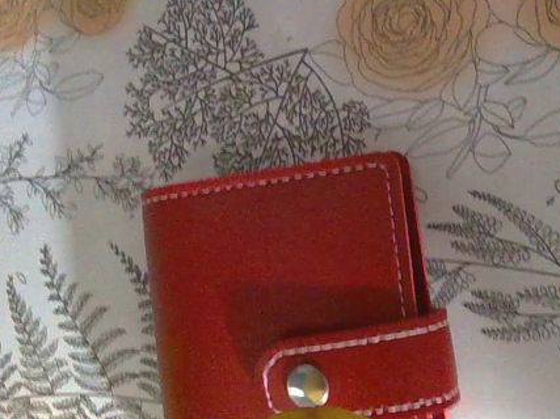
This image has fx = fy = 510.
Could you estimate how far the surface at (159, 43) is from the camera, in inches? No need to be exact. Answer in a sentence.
The surface at (159, 43) is at a depth of 7in.
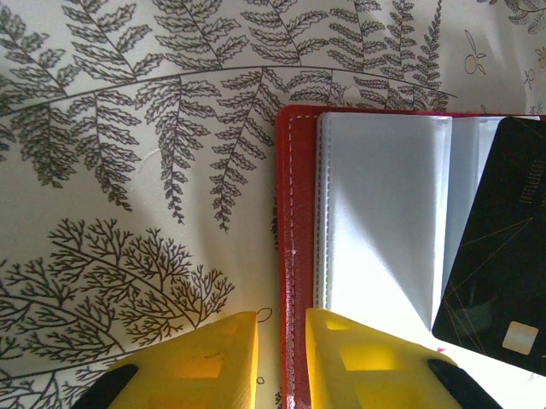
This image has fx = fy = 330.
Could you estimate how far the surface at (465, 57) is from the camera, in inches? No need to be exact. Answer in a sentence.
The surface at (465, 57) is at a depth of 5in.
